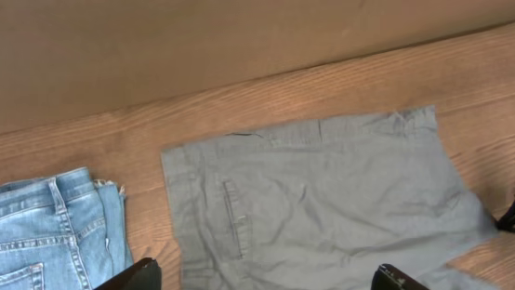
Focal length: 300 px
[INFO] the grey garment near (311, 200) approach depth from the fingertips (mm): 377
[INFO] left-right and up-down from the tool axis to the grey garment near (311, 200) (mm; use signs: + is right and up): (+75, -209)
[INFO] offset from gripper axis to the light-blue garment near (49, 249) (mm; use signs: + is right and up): (-297, -205)
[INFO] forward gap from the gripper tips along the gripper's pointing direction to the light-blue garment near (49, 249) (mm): 244
